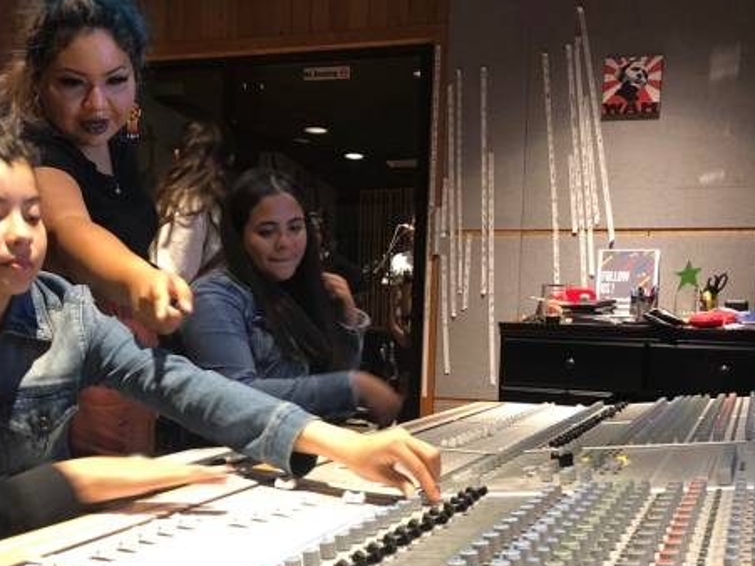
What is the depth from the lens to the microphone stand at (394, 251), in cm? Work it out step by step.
Opposite edges: (413, 221), (372, 277)
Physical size across the line of sight ~ 28.6 cm
Size in pixels = sqrt((413 - 372)**2 + (277 - 221)**2) = 69 px
Focal length ~ 1050 px
Distance from the camera = focal length * physical size / size in pixels = 1050 * 28.6 / 69 = 435.2 cm
